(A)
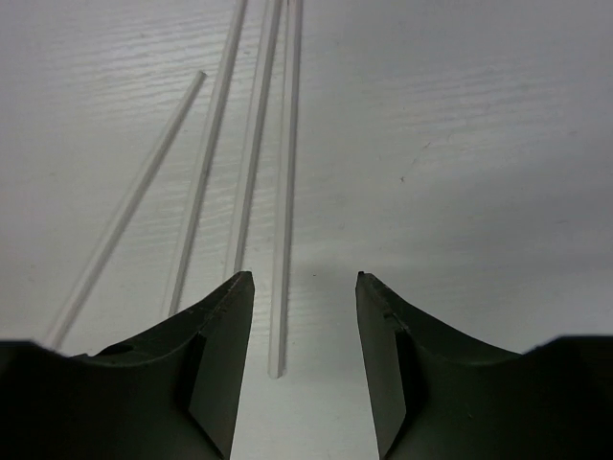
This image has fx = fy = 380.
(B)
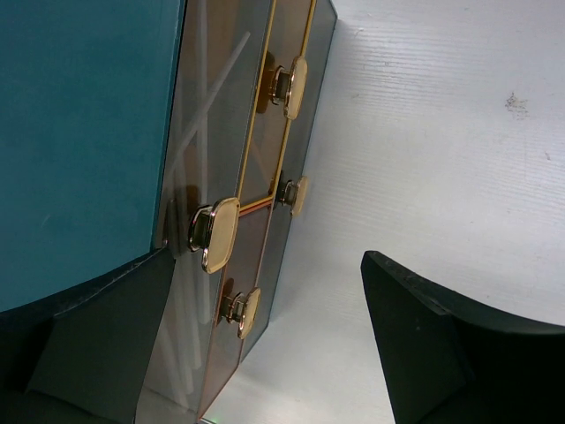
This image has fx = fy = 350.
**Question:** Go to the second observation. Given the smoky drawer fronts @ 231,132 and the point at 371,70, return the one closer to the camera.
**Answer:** smoky drawer fronts @ 231,132

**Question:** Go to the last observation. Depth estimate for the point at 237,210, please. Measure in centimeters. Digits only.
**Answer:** 18.8

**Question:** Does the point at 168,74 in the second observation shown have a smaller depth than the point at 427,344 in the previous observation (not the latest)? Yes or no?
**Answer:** No

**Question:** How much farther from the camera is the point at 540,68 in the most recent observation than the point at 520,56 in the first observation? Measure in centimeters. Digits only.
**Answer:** 11.7

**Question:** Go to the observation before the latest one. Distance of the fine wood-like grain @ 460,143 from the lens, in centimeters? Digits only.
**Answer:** 16.8

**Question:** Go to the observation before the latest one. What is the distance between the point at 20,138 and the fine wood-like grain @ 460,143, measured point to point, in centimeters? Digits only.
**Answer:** 21.4

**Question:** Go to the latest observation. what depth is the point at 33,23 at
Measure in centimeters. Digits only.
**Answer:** 14.2

